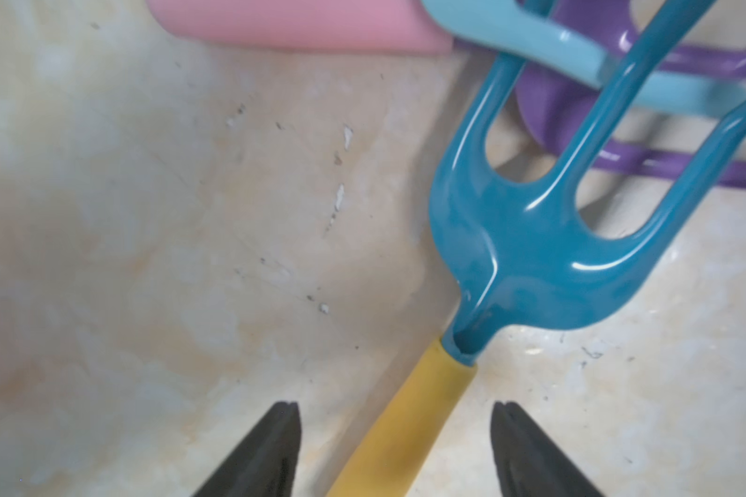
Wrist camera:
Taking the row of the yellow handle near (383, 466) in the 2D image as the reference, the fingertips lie above it.
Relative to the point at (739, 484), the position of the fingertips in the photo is higher.
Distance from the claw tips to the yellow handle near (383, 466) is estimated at 2.5 centimetres.
